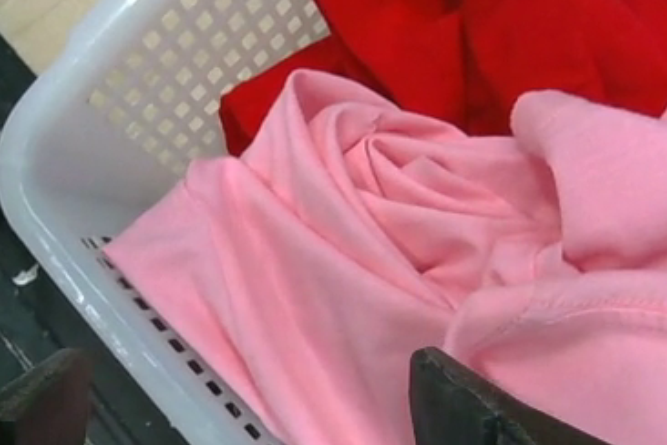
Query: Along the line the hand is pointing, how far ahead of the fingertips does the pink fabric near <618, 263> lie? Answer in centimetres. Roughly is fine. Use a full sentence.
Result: The remaining forward travel before the fingers are even with the pink fabric near <618, 263> is 5cm.
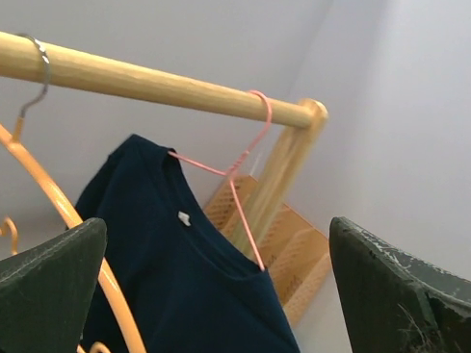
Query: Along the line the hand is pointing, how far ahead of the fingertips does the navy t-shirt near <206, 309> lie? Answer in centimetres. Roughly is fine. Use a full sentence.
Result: The remaining forward travel before the fingers are even with the navy t-shirt near <206, 309> is 10cm.
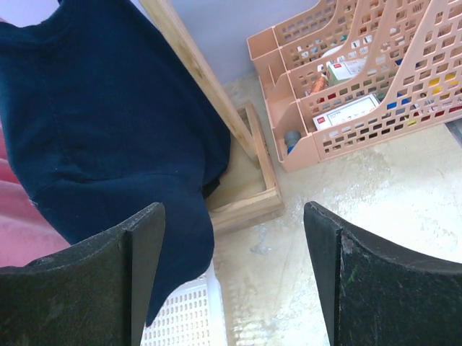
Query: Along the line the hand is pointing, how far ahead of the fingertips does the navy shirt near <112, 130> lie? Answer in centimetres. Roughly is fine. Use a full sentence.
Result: The remaining forward travel before the fingers are even with the navy shirt near <112, 130> is 14cm.
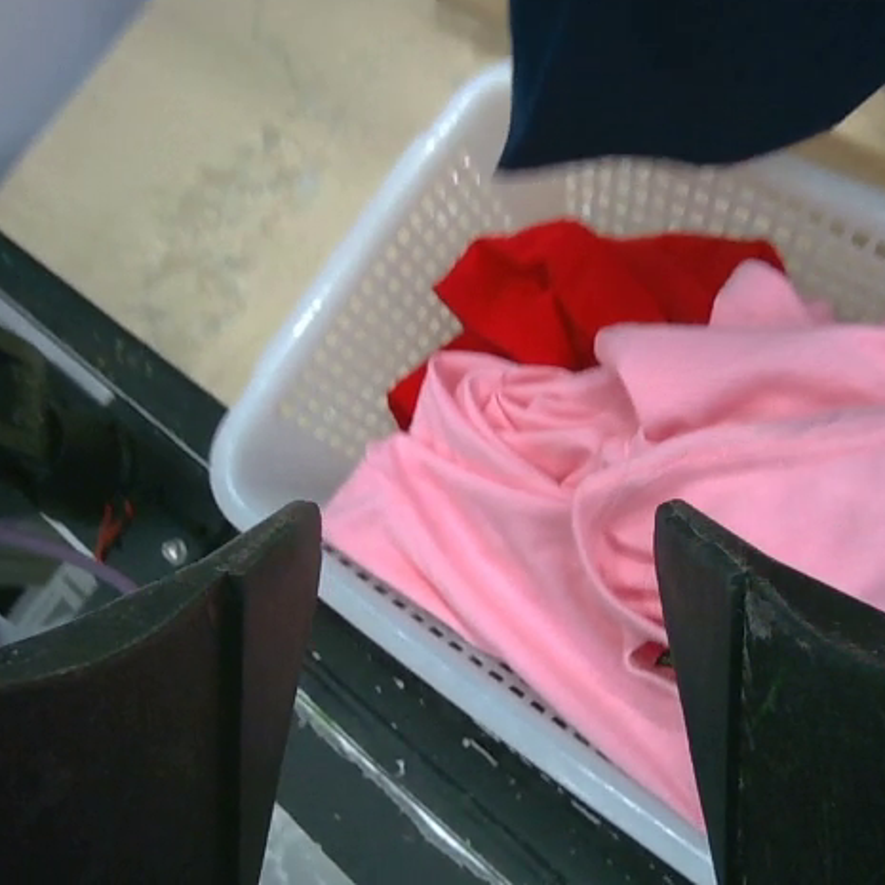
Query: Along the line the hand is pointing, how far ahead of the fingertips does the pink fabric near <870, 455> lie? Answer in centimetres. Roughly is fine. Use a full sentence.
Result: The remaining forward travel before the fingers are even with the pink fabric near <870, 455> is 6cm.
